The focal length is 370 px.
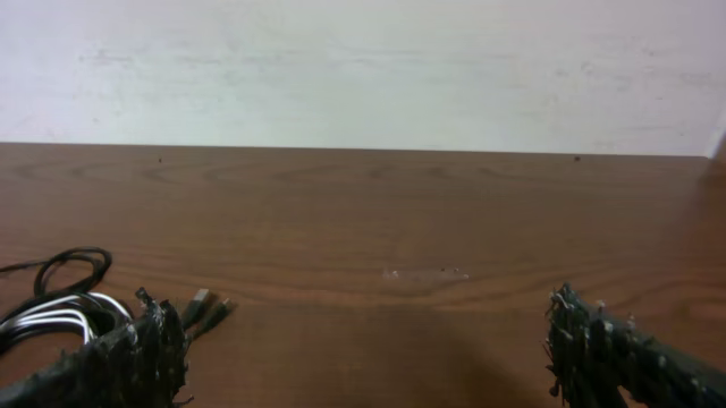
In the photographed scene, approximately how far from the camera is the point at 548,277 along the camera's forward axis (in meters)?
0.349

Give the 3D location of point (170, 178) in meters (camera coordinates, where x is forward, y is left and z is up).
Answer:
(0.522, 0.269, 0.034)

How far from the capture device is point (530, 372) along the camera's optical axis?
26.4 cm

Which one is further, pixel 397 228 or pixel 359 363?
pixel 397 228

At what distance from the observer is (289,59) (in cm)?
54.6

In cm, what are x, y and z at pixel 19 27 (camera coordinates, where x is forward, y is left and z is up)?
(53.7, 49.9, 25.7)

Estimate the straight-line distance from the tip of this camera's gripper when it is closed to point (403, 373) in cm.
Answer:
19.4

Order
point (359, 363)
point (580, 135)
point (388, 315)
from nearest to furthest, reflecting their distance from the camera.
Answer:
point (359, 363)
point (388, 315)
point (580, 135)

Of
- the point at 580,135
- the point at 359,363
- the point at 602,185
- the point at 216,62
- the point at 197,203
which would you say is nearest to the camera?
the point at 359,363

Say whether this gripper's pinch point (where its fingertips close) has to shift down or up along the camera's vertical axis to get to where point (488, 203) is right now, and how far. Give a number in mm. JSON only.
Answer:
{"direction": "up", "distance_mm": 34}

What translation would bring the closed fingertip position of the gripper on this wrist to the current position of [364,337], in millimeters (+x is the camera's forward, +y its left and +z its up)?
(197, -4, -72)

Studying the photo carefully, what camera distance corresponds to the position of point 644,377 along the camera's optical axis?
0.065 metres

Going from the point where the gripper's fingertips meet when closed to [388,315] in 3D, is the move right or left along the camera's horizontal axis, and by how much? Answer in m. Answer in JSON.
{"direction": "right", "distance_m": 0.025}

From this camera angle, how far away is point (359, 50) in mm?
538

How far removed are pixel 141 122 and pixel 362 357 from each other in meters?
0.549

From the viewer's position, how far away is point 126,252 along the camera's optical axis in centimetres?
38.1

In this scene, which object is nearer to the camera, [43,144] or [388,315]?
[388,315]

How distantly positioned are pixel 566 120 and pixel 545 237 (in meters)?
0.277

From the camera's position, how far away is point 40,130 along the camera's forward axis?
617mm

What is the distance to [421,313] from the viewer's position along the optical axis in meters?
0.312

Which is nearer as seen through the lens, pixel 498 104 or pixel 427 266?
pixel 427 266

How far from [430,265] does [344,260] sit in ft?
0.281

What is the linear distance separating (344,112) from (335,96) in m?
0.028

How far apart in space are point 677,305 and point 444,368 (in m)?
0.223

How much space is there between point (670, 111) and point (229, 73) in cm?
68.8

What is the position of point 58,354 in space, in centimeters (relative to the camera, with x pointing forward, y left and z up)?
(27.8, 22.9, -11.6)

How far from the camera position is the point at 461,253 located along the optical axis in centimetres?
38.0
